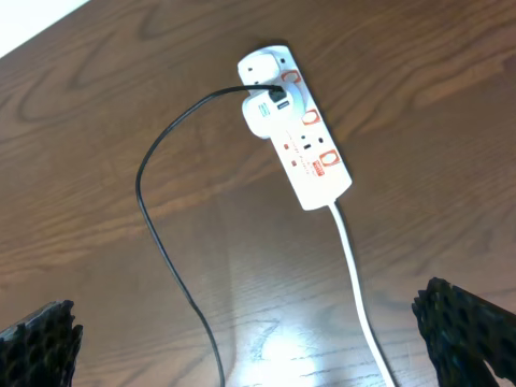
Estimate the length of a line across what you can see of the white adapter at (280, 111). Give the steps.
Physical size ≈ 20.6 cm
Edges: (252, 53), (326, 205)
Size in the image = √((326 − 252)² + (205 − 53)²) = 169 px
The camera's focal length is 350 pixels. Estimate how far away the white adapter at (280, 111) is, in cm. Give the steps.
Depth = focal length × physical size / size in the image = 350 × 20.6 / 169 = 42.7 cm
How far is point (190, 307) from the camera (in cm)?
47.2
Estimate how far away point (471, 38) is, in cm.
39.2
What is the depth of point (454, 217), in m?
0.394
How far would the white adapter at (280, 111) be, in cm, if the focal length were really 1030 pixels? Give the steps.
Depth = focal length × physical size / size in the image = 1030 × 20.6 / 169 = 125.6 cm
